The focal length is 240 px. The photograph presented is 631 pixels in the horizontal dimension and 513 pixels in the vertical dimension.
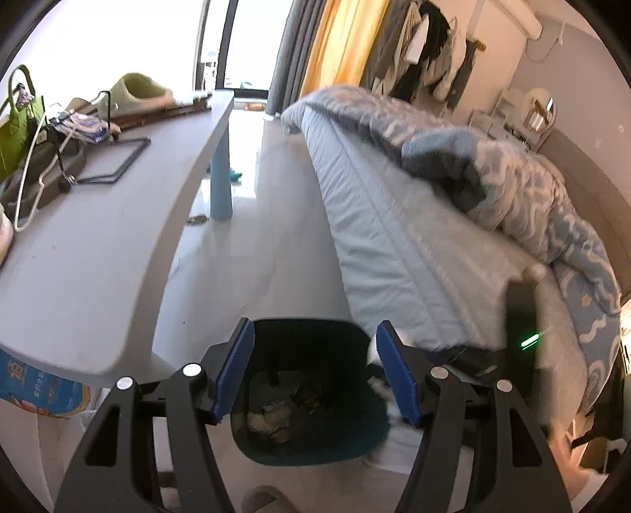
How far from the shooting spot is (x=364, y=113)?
1.670 ft

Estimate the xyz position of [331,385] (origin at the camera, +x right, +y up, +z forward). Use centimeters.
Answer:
(4.0, -28.2, 50.4)

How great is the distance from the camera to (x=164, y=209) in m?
0.21

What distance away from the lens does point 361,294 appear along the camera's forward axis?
458mm

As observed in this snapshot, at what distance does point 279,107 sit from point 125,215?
180.1 cm

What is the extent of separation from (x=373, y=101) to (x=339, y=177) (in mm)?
431

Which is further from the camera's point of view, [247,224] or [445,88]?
[445,88]

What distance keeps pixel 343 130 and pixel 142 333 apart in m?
0.68

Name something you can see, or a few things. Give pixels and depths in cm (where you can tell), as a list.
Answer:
- dark teal bin (303, 329): 38.1 cm
- long grey table (98, 257)

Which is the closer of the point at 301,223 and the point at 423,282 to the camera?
the point at 423,282

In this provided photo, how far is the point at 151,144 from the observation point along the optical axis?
0.949 ft

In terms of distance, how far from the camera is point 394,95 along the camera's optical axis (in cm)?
142.3

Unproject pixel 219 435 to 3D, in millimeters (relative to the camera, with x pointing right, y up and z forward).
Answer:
(-215, -395, 416)

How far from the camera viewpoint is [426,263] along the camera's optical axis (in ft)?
1.05

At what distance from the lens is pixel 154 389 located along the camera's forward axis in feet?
0.22

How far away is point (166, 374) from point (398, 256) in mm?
370

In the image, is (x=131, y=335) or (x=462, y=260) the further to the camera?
(x=462, y=260)

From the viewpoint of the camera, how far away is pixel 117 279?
0.502 feet
